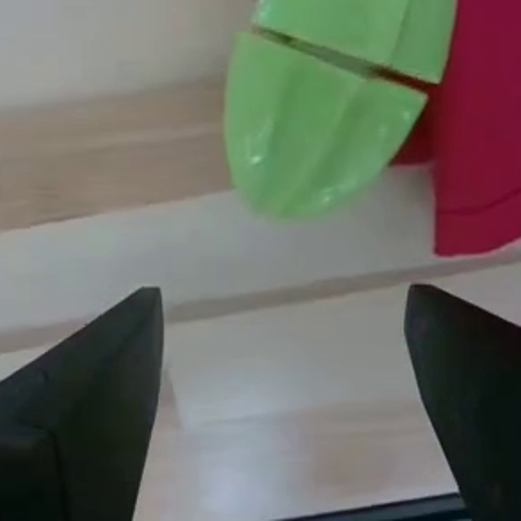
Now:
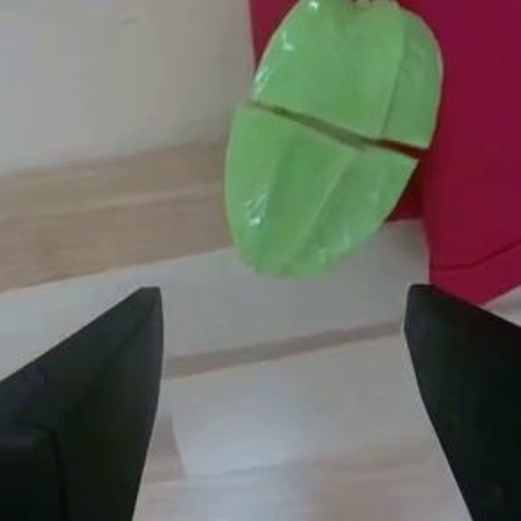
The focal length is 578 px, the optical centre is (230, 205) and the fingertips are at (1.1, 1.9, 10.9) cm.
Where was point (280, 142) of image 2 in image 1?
[283, 73]
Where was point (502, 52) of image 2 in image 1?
out of view
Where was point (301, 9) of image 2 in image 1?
out of view
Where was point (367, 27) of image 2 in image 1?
out of view
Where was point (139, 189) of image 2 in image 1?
[137, 127]
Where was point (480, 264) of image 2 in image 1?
[489, 208]
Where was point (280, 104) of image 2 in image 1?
[283, 31]
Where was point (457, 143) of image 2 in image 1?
[470, 77]
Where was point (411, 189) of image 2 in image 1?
[420, 126]
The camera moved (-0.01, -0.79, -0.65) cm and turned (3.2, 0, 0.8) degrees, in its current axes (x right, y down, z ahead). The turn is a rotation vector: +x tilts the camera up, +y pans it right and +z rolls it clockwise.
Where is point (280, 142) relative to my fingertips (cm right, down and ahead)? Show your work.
Same point in image 1: (283, 73)
Lens distortion: small
Without the rotation = (283, 73) rotated by (-3.2, 0, -0.8) degrees = (281, 106)
Parallax in y = 106 - 142 = -36 px
Pixels from centre = 106 - 205 = -99 px
Depth = (focal length × move down - pixels from centre × move ahead) / parallax = (578 × (-0.79) - (-99) × (-0.65)) / (-36) = (-456.62 - 64.35) / (-36) = -520.97 / (-36) = 14.5 cm
Right of the camera = (x - centre x) × depth / focal length = (280 - 230) × 14.5 / 578 = 1.3 cm
Down from the camera = (y - centre y) × depth / focal length = (142 - 205) × 14.5 / 578 = -1.6 cm
From the fingertips = (right, down, depth) - fingertips = (1.3, -1.6, 14.5) - (1.1, 1.9, 10.9) = (0.2, -3.5, 3.6) cm
Would closing now pinch that exact spot? no
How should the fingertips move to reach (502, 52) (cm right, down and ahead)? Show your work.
Same point in image 1: out of view, so can't triangulate
Depth ≈ 15.0 cm
Right of the camera = (x - centre x) × depth / focal length = (502 - 230) × 15.0 / 578 = 7.1 cm
Down from the camera = (y - centre y) × depth / focal length = (52 - 205) × 15.0 / 578 = -4.0 cm
From the fingertips = (right, down, depth) - fingertips = (7.1, -4.0, 15.0) - (1.1, 1.9, 10.9) = (6.0, -5.9, 4.1) cm
Would closing now pinch that exact spot? no
